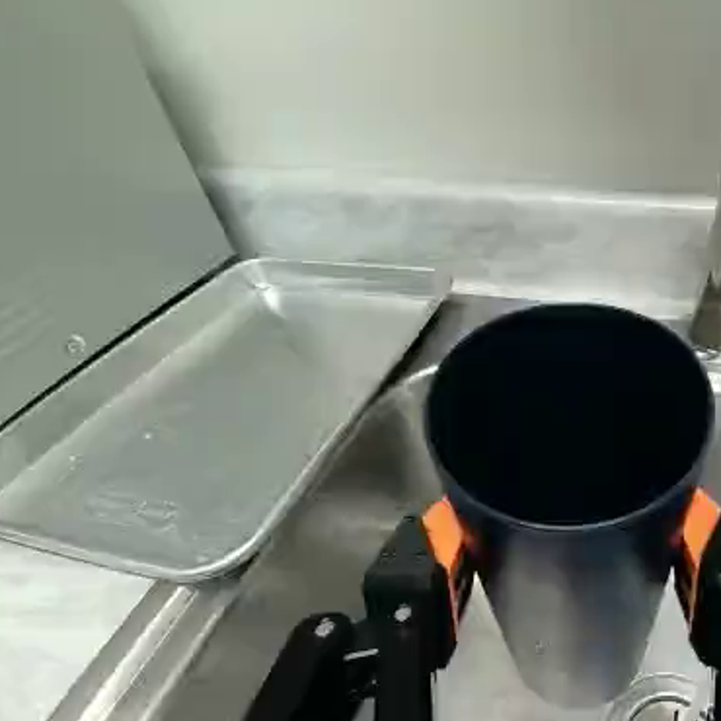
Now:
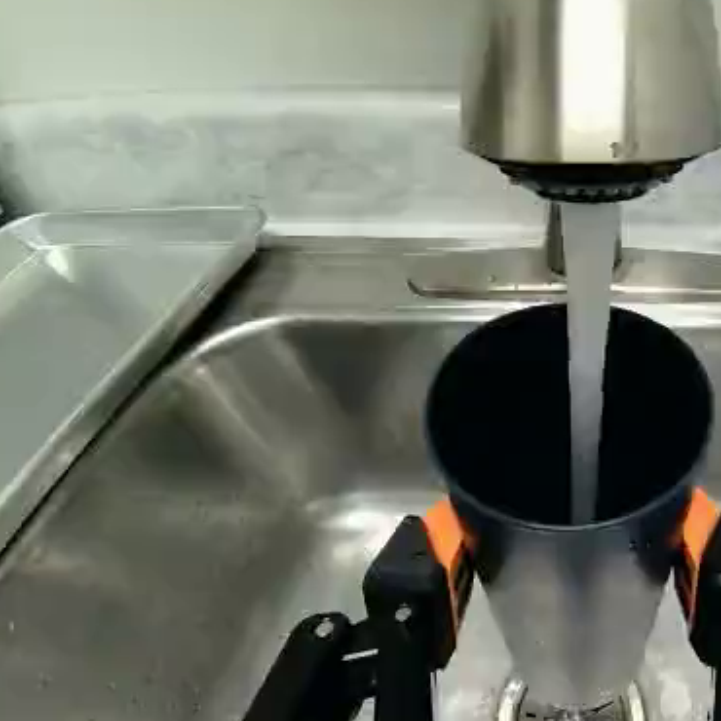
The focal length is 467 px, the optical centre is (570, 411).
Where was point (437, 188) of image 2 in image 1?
[590, 264]
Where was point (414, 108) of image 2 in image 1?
[585, 201]
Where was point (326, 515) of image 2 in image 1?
hidden
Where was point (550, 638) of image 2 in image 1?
moved
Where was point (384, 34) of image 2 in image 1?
[570, 143]
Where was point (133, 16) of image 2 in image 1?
[372, 115]
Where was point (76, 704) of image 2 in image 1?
hidden
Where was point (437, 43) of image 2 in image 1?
[612, 153]
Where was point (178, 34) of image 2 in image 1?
[405, 131]
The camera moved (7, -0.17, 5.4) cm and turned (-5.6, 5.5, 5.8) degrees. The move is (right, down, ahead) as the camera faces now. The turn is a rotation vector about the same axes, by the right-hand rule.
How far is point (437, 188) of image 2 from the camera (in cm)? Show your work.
In image 1: (590, 264)
Lens distortion: small
Corrected for the turn = (590, 264) rotated by (5.6, -5.5, -5.8) degrees = (527, 213)
Disparity in x = 527 - 437 = 90 px
Pixels from centre = 527 - 570 = -43 px
Depth = (focal length · move right - pixels from centre · move ahead) / disparity = (467 · 7 - (-43) · 5.4) / 90 = (3269 - (-232.2)) / 90 = 3501.2 / 90 = 38.9 cm
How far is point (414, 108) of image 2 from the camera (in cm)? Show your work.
In image 1: (585, 201)
Lens distortion: small
Corrected for the turn = (585, 201) rotated by (5.6, -5.5, -5.8) degrees = (515, 144)
Disparity in x = 515 - 414 = 101 px
Pixels from centre = 515 - 570 = -55 px
Depth = (focal length · move right - pixels from centre · move ahead) / disparity = (467 · 7 - (-55) · 5.4) / 101 = (3269 - (-297)) / 101 = 3566 / 101 = 35.3 cm
